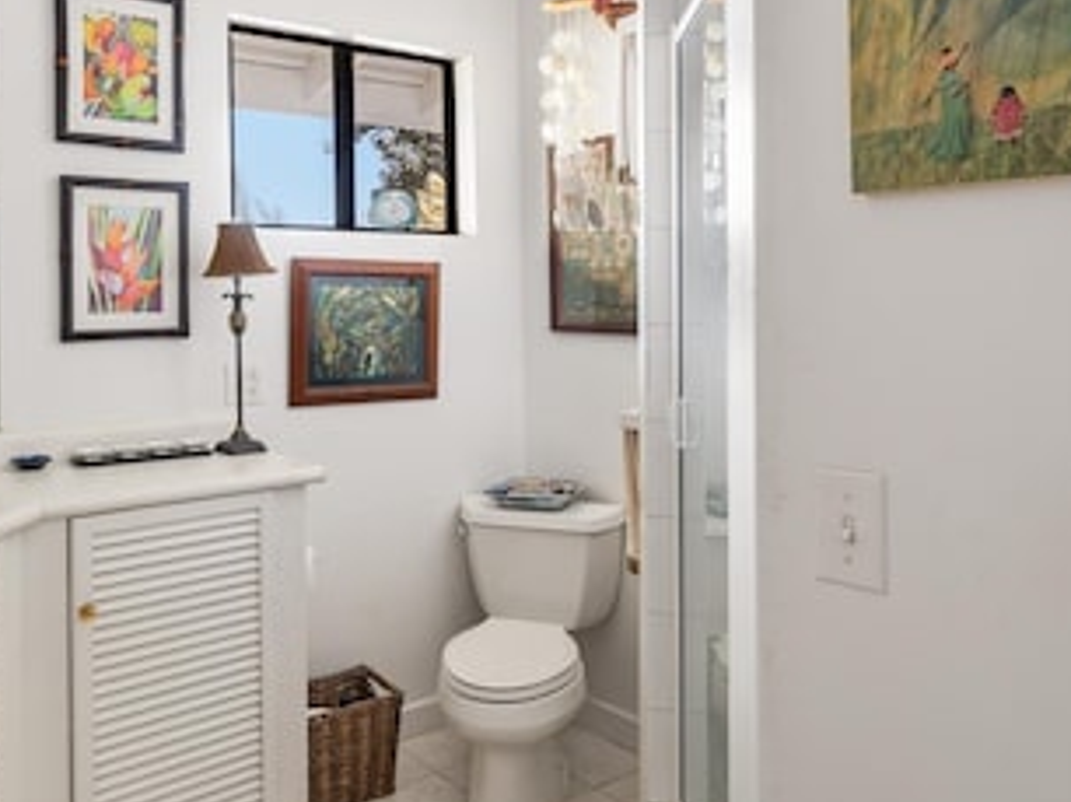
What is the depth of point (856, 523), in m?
1.053
